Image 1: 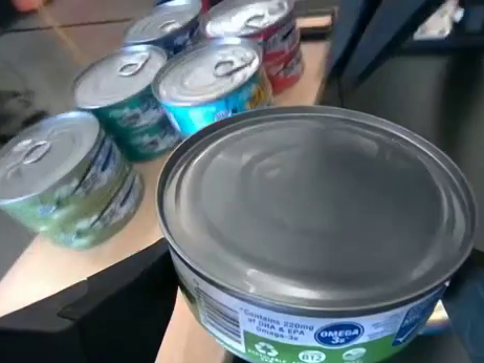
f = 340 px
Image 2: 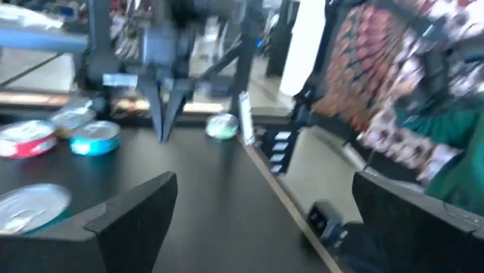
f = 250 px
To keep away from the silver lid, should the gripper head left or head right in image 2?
right

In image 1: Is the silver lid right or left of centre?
right

